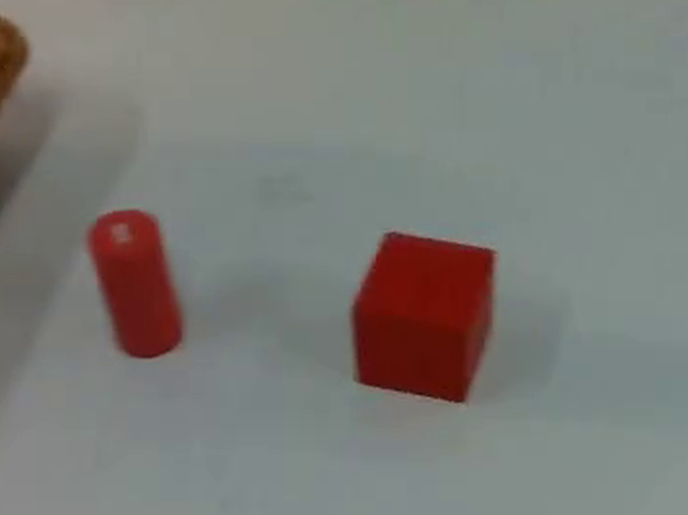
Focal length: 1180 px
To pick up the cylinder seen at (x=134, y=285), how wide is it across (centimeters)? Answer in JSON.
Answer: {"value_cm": 2.8}
